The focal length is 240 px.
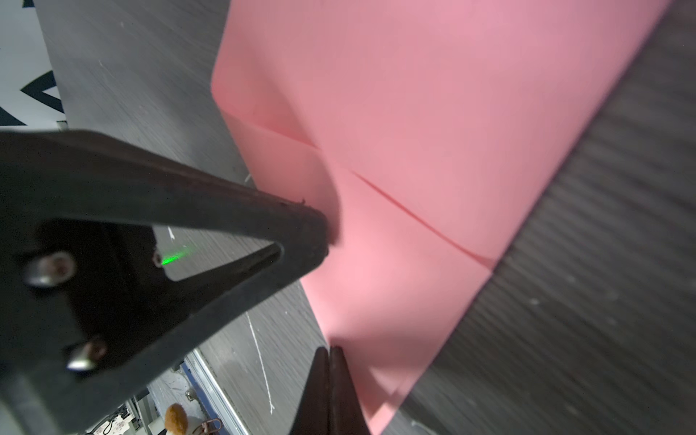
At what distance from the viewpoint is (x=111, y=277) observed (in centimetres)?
6.3

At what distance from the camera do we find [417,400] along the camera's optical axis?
0.079 metres

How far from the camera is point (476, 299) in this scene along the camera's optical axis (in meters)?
0.059

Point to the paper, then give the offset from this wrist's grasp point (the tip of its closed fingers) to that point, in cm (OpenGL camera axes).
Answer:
(434, 131), offset (2.3, 6.8, 4.2)

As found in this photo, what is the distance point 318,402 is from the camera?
0.066 m

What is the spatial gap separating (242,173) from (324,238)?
54 millimetres

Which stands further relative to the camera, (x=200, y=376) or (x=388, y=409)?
(x=200, y=376)

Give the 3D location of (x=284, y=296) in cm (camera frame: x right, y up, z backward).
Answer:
(-2.3, -3.3, -11.4)

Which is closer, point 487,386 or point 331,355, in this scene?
point 487,386

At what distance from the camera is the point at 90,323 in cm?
5.7

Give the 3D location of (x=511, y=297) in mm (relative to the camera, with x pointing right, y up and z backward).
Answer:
(40, -16, -54)

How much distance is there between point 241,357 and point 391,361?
12.9 centimetres

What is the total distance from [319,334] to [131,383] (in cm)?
6.2

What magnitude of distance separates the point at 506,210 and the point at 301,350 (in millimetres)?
102

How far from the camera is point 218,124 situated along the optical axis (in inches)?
4.20

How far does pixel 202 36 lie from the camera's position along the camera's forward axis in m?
0.096

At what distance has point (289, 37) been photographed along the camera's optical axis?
6.8cm

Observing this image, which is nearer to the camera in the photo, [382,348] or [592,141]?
[592,141]
